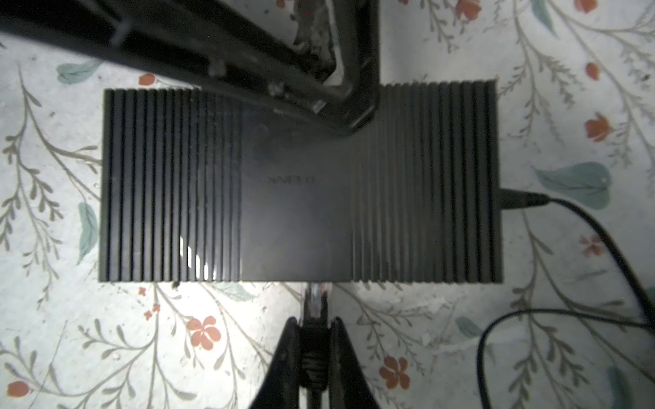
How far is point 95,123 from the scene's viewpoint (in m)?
0.111

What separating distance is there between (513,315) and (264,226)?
115mm

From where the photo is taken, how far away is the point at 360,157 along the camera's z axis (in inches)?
3.29

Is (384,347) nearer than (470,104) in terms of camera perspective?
No

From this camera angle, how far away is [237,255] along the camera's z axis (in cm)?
8.1

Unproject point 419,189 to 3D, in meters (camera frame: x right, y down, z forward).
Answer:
(0.037, -0.003, 0.081)

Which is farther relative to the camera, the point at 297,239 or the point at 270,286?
the point at 270,286

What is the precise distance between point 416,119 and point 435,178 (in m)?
0.021

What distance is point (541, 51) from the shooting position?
4.16 inches

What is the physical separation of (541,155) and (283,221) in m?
0.119

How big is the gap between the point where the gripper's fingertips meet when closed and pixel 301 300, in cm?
1.3

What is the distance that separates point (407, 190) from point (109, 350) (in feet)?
0.486

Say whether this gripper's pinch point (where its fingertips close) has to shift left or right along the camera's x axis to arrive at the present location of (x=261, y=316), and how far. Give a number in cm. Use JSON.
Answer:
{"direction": "left", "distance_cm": 2.4}

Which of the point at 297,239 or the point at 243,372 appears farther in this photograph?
the point at 243,372

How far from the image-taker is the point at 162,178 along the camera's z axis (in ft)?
0.281

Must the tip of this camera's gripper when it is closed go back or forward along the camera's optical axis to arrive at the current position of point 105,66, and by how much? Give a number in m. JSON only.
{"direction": "forward", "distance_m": 0.018}

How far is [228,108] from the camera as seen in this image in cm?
8.6

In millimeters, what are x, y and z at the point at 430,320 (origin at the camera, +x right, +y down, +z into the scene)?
(52, 51, 103)

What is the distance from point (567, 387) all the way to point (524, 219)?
2.75 inches

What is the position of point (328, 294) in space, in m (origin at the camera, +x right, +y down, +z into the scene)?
(0.006, 0.039, 0.101)

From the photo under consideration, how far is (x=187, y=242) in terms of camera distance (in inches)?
3.25

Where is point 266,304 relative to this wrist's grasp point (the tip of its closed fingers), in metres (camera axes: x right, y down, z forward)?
(-0.021, -0.005, 0.011)

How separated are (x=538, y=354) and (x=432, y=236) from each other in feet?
0.263

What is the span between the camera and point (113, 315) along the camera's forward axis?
108 mm

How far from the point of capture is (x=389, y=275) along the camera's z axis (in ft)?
0.260
